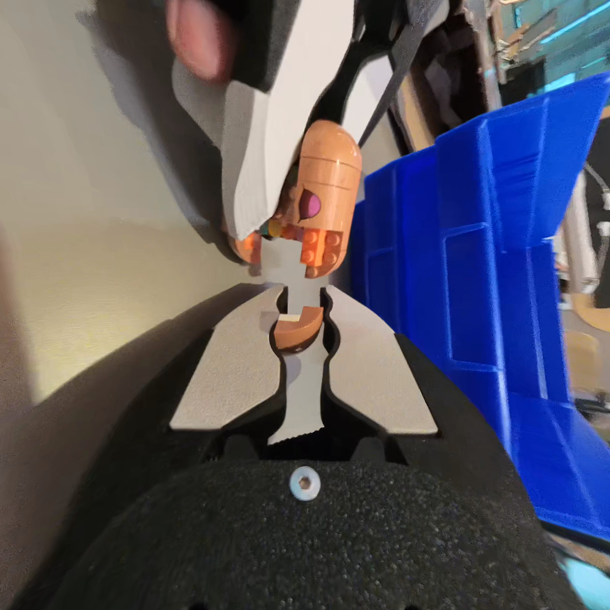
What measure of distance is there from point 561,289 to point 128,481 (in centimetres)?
69.4

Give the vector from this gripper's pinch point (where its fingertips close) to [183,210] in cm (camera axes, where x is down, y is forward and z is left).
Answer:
(-3.7, -2.1, 5.8)

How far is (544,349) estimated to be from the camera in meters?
0.327

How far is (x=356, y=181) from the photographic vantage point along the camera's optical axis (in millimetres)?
104

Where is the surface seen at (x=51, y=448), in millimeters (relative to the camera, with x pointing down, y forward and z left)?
(48, 86, 85)

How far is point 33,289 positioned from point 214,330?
0.198 feet

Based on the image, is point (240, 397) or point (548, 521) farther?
point (548, 521)

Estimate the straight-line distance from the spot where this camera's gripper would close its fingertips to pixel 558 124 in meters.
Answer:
0.175

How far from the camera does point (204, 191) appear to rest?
0.132 m

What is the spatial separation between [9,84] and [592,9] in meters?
7.439

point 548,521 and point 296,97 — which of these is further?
point 548,521

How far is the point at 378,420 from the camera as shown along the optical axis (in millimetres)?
65

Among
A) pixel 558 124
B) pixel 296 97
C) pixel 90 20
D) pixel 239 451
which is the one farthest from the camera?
pixel 558 124

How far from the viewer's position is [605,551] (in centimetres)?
42.3

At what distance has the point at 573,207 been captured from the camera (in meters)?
0.392

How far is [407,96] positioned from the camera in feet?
1.144

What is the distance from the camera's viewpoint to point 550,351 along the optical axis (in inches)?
12.76

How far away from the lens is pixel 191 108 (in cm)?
9.9

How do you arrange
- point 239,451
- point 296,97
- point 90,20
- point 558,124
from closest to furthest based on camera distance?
1. point 239,451
2. point 296,97
3. point 90,20
4. point 558,124

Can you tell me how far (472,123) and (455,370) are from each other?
14.0 centimetres

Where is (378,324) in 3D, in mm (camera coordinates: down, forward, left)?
(8, 100, -29)

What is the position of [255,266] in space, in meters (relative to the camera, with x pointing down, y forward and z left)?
(-0.023, 0.151, 0.029)

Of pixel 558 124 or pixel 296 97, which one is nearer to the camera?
pixel 296 97

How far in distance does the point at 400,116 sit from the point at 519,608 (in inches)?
14.75

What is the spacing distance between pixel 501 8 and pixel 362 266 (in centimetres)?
598.0

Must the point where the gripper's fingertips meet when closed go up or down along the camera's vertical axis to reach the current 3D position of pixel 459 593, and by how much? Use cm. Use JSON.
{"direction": "down", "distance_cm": 5.2}

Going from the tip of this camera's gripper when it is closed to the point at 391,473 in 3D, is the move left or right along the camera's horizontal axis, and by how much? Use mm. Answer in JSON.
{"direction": "right", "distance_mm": 18}
